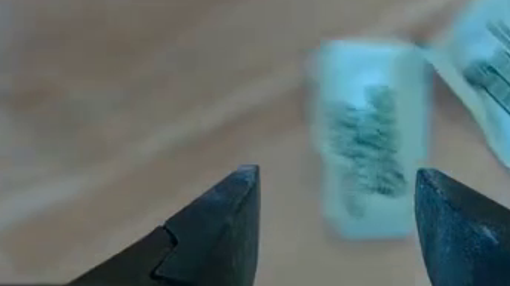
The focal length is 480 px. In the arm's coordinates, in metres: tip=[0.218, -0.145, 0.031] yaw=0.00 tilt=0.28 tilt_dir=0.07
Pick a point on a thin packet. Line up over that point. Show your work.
Thin packet: at (371, 74)
Going straight down, the gripper lands at: (298, 133)
Error right in the picture ≈ 0.022 m
Error up in the picture ≈ 0.017 m
Picture right, in the arm's axes = (cos(yaw), sin(yaw)) = (cos(0.00), sin(0.00)) = (1.000, 0.000)
Picture up, in the arm's axes = (-sin(yaw), cos(yaw)) = (0.000, 1.000)
Move = error right * picture right + error up * picture up = 0.022 * (1.000, 0.000) + 0.017 * (0.000, 1.000) = (0.022, 0.017) m
New position = tip + move = (0.218, -0.145) + (0.022, 0.017) = (0.240, -0.128) m
Length of the move = sqrt(0.022^2 + 0.017^2) = 0.028 m
Lined up to begin with (within 0.02 m)? 0.028 >= 0.02, so no
